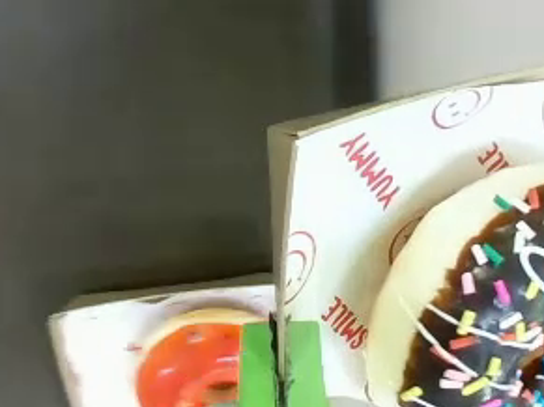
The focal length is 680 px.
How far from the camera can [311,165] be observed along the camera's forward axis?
0.13 metres

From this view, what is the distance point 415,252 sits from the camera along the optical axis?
0.15m

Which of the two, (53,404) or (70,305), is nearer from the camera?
(70,305)

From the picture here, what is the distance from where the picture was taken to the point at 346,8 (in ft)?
1.04

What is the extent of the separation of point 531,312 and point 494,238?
0.02 m

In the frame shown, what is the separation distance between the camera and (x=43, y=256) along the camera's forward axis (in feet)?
1.15

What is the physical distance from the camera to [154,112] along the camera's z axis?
328 millimetres

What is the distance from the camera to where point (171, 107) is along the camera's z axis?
32.8 centimetres

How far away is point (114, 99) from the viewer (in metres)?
0.32

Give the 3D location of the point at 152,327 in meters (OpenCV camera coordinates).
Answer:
(-0.062, 0.065, 0.346)

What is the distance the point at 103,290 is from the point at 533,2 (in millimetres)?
279

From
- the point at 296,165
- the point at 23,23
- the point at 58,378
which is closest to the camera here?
the point at 296,165

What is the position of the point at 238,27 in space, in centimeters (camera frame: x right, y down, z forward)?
(-1.6, -8.4, 31.7)

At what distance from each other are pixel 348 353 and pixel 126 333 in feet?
0.67

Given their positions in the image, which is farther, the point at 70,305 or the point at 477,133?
the point at 70,305

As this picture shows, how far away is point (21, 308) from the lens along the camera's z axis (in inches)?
14.19

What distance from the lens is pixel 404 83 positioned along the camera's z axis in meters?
0.34

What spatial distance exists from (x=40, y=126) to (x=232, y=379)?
0.16m

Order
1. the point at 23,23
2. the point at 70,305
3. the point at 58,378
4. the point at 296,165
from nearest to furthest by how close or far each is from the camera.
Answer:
the point at 296,165 → the point at 23,23 → the point at 70,305 → the point at 58,378

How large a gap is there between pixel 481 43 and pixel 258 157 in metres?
0.13

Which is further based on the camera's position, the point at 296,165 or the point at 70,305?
the point at 70,305

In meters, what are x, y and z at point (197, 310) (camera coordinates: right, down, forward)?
(-0.039, 0.056, 0.348)

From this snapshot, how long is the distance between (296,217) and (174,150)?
209 mm
